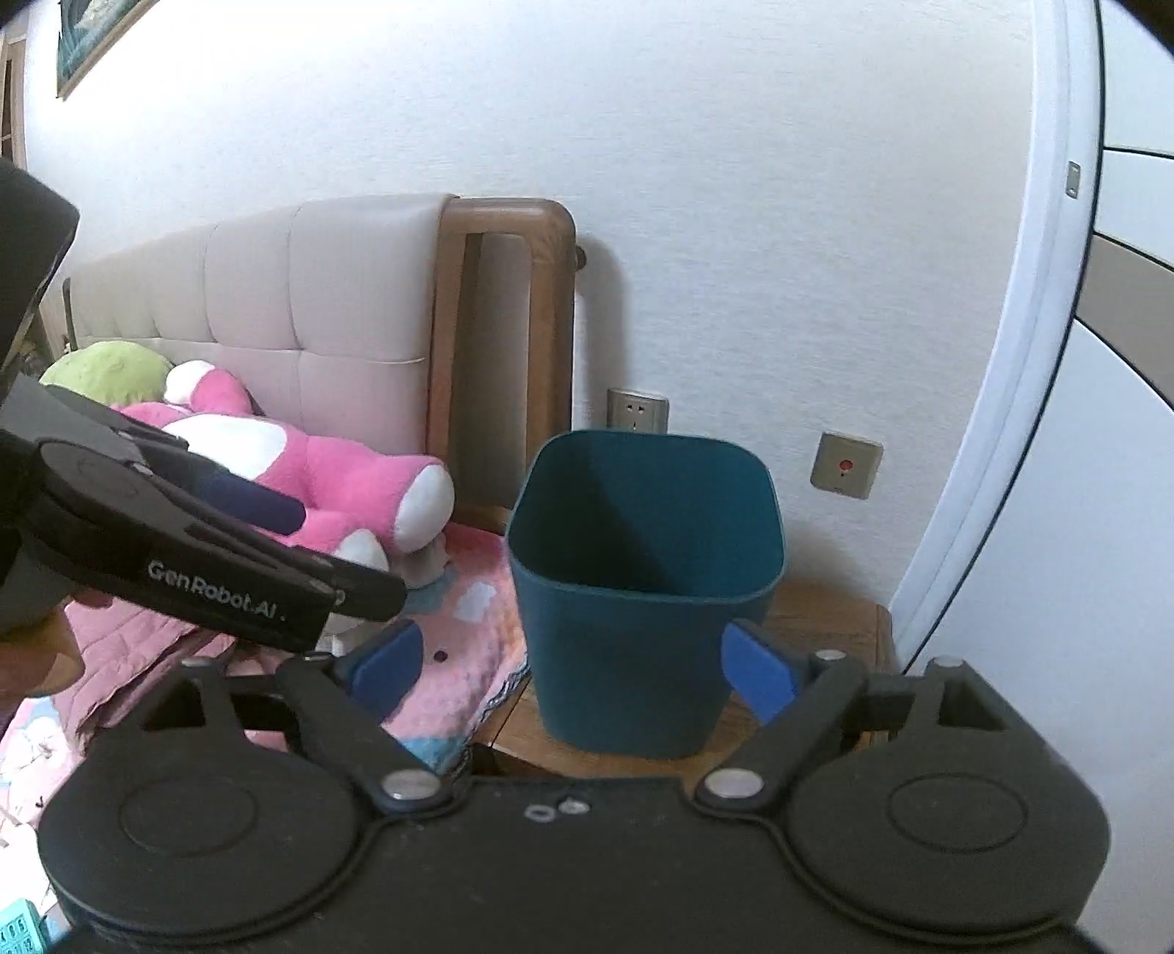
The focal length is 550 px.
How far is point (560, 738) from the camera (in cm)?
56.6
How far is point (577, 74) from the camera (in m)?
0.480
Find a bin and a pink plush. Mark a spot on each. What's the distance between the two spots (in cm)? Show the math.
Bin: at (642, 541), depth ≈ 58.8 cm
Pink plush: at (373, 505), depth ≈ 61.6 cm
Difference across the image ≈ 31.2 cm
Depth difference = 61.6 − 58.8 = 2.8 cm
Straight-line distance = √(difference across the image² + depth difference²) = √(31.2² + 2.8²) = 31.3 cm
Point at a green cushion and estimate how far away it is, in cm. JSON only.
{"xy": [111, 372], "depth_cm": 77.1}
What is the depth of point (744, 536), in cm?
51.2
